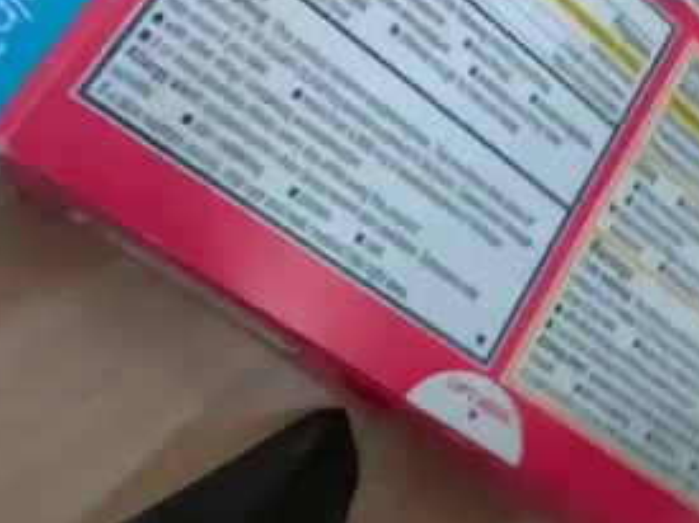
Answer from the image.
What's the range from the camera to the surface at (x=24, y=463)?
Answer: 4.1in
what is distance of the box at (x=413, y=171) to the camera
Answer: 3.8in
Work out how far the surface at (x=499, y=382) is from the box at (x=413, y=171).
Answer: 1.1in
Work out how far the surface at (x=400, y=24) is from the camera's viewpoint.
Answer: 3.9in
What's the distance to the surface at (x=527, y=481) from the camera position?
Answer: 3.9in
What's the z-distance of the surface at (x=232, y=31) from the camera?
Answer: 3.7in
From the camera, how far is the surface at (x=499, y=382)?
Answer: 3.9in
